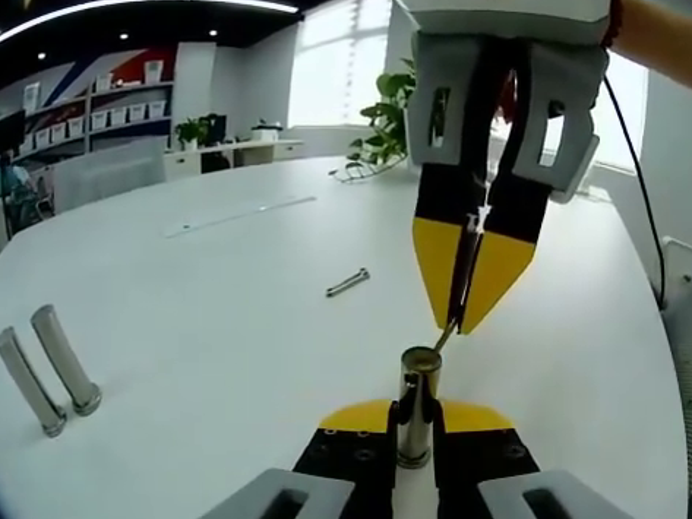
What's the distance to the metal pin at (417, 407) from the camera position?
It's 3.9 inches away.
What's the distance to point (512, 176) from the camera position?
It's 3.7 inches away.
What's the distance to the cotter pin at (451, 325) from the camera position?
It's 4.8 inches away.
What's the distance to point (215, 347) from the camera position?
It's 7.6 inches away.
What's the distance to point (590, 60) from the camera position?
It's 2.7 inches away.
